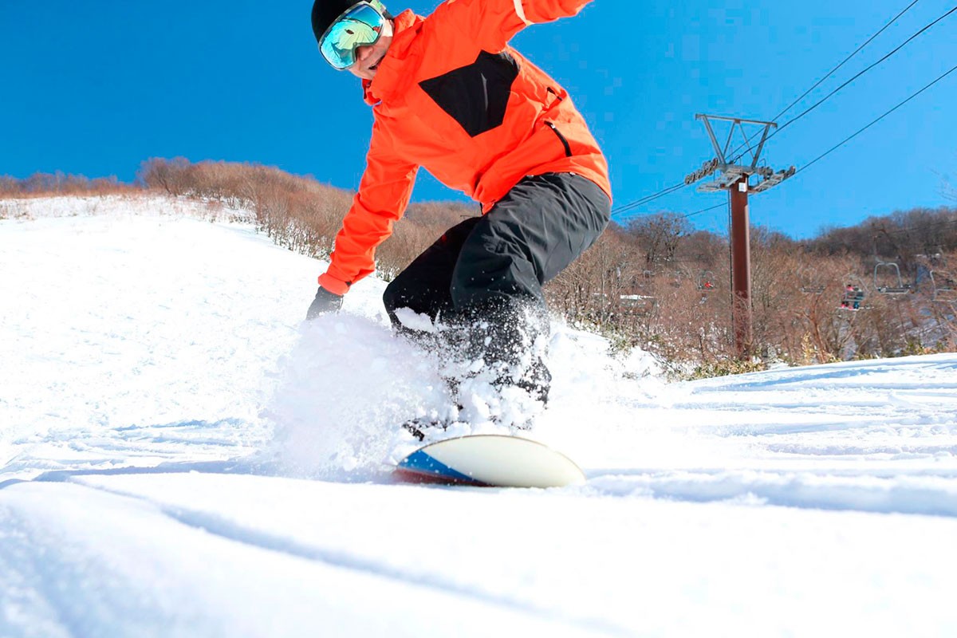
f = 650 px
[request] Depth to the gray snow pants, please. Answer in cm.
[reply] 157 cm
